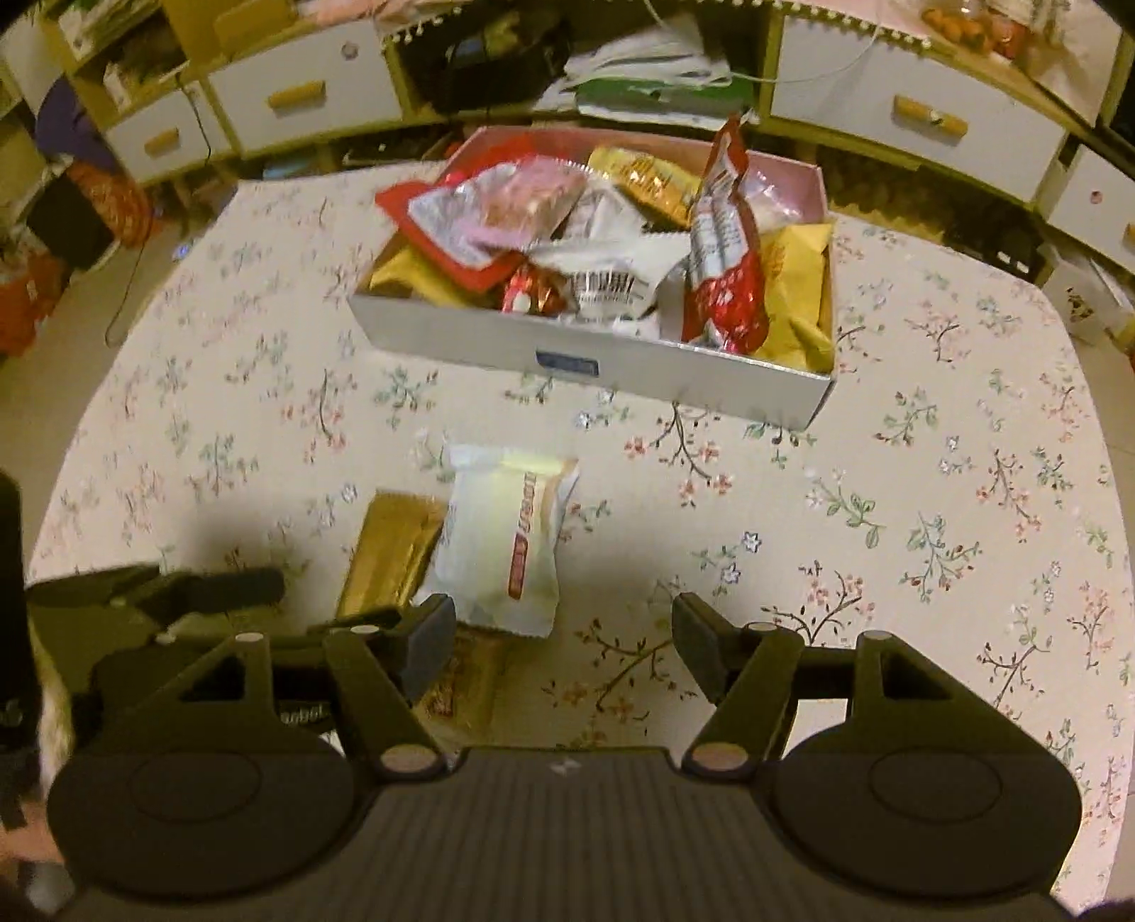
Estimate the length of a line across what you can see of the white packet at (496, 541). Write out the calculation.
Real size ≈ 8.3 cm
Edges: (480, 627), (514, 449)
Size in pixels = sqrt((514 - 480)^2 + (627 - 449)^2) = 181 px
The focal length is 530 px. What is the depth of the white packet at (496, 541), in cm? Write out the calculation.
Depth = focal length * real size / size in pixels = 530 * 8.3 / 181 = 24.3 cm
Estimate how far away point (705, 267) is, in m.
0.242
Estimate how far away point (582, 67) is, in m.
0.589
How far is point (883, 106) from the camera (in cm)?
49.0
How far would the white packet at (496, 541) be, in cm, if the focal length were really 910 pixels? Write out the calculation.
Depth = focal length * real size / size in pixels = 910 * 8.3 / 181 = 41.7 cm
